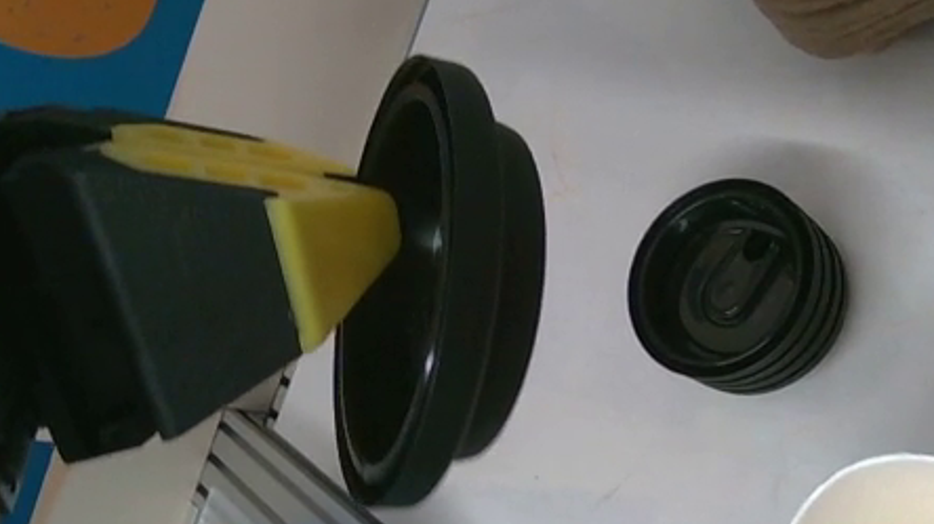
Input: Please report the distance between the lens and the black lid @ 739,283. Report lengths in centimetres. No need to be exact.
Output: About 37 cm
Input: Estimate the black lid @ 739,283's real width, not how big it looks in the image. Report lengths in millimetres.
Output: About 95 mm
